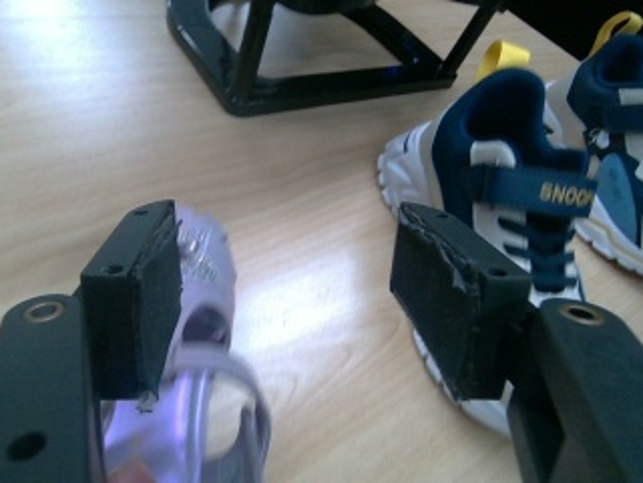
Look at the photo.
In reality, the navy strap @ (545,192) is 1.9cm wide.
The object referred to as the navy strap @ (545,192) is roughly 5.7cm long.
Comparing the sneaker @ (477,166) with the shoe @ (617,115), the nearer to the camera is the sneaker.
